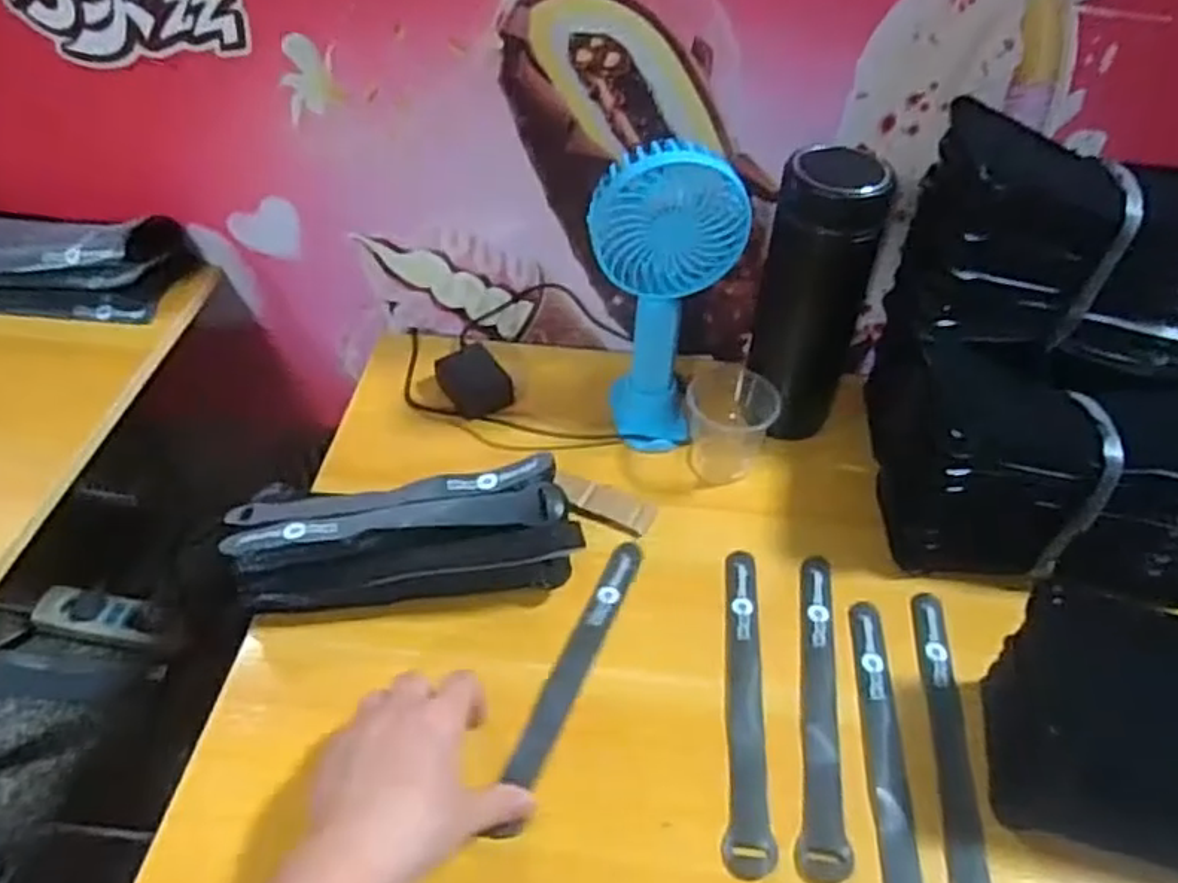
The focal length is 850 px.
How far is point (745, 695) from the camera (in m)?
0.489
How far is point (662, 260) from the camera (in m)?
0.550
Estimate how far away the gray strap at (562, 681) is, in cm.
51.1
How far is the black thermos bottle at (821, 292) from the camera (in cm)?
60.0
